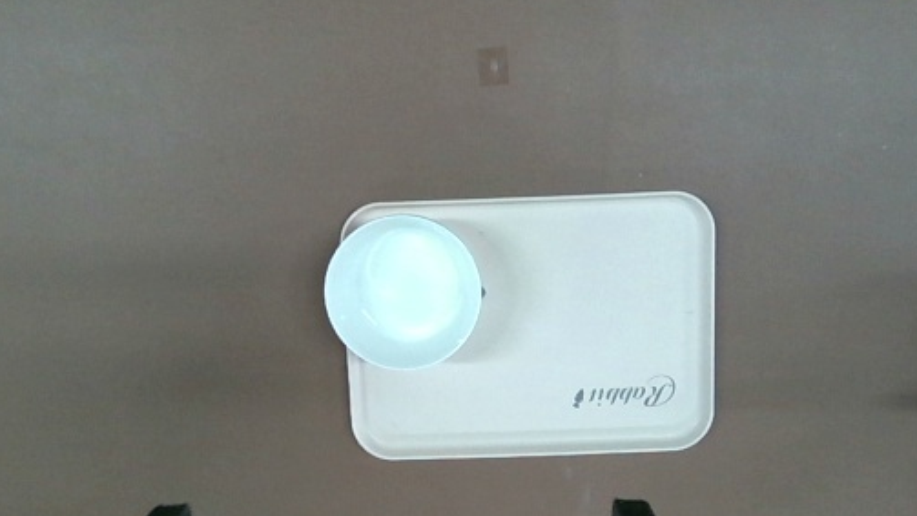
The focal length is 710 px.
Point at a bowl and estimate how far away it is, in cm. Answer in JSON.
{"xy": [401, 287], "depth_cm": 57.2}
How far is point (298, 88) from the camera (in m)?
0.574
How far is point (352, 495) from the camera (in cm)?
61.6
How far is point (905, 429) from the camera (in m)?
0.600
